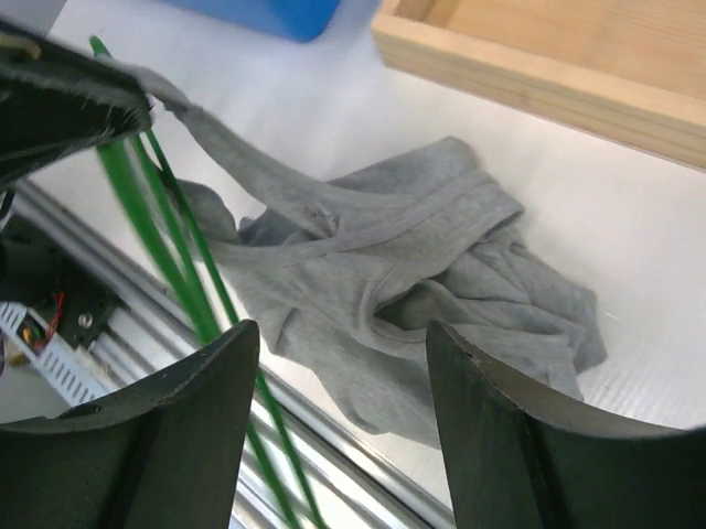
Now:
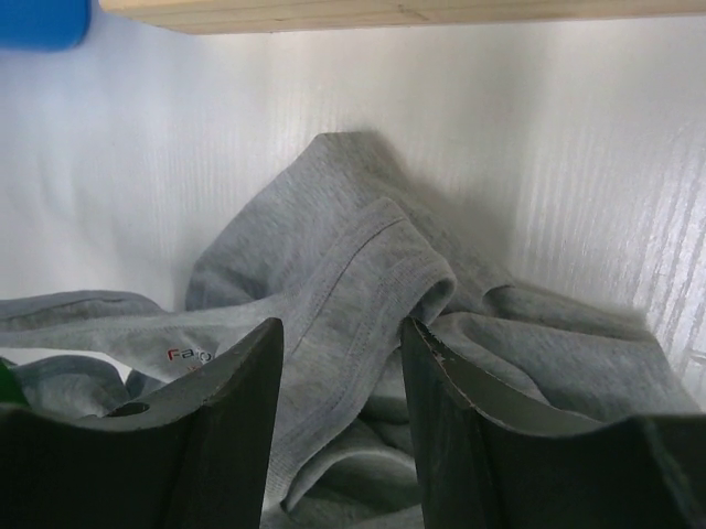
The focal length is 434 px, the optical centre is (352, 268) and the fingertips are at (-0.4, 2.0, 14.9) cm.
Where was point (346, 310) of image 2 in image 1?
[457, 213]
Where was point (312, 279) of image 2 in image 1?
[440, 192]
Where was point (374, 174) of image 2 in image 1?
[473, 165]
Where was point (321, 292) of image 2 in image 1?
[447, 199]
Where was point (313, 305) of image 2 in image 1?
[439, 204]
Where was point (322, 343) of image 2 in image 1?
[437, 225]
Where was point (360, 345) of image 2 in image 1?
[459, 233]
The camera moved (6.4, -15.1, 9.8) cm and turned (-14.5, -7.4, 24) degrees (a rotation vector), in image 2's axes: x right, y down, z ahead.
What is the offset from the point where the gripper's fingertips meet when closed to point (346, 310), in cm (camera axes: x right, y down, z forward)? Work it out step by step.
Same point in image 1: (457, 213)
Lens distortion: small
Without the rotation = (457, 213) rotated by (14.5, 7.4, -24) degrees = (468, 37)
Disparity in y = 37 - 310 = -273 px
Pixels from centre = 37 - 268 = -231 px
Depth = (focal length · move down - pixels from centre · move ahead) / disparity = (434 · (-15.1) - (-231) · 9.8) / (-273) = (-6553.4 - (-2263.8)) / (-273) = -4289.6 / (-273) = 15.7 cm
Right of the camera = (x - centre x) · depth / focal length = (346 - 352) · 15.7 / 434 = -0.2 cm
Down from the camera = (y - centre y) · depth / focal length = (310 - 268) · 15.7 / 434 = 1.5 cm
Offset = (right, down, depth) - fingertips = (-0.2, 1.5, 15.7) - (-0.4, 2.0, 14.9) = (0.2, -0.5, 0.8) cm
Is that point where the fingertips would close? maybe
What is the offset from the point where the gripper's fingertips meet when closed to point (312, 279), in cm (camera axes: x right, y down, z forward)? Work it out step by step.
Same point in image 1: (440, 192)
Lens distortion: small
Without the rotation = (440, 192) rotated by (14.5, 7.4, -24) degrees = (441, 23)
Disparity in y = 23 - 279 = -256 px
Pixels from centre = 23 - 268 = -245 px
Depth = (focal length · move down - pixels from centre · move ahead) / disparity = (434 · (-15.1) - (-245) · 9.8) / (-256) = (-6553.4 - (-2401)) / (-256) = -4152.4 / (-256) = 16.2 cm
Right of the camera = (x - centre x) · depth / focal length = (312 - 352) · 16.2 / 434 = -1.5 cm
Down from the camera = (y - centre y) · depth / focal length = (279 - 268) · 16.2 / 434 = 0.4 cm
Offset = (right, down, depth) - fingertips = (-1.5, 0.4, 16.2) - (-0.4, 2.0, 14.9) = (-1.1, -1.6, 1.3) cm
Is that point where the fingertips would close? no
